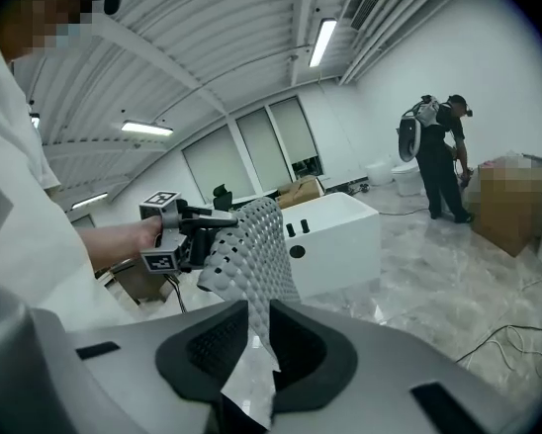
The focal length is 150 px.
distance the spot at 182,150 to the tub at 334,239 ... 4.3 m
farther target (the mat at 249,243, the spot at 171,167) ... the spot at 171,167
the spot at 182,150 depth value ... 3.6 m
depth at the tub at 334,239 ... 0.9 m
viewer distance to the spot at 152,158 ... 3.4 m
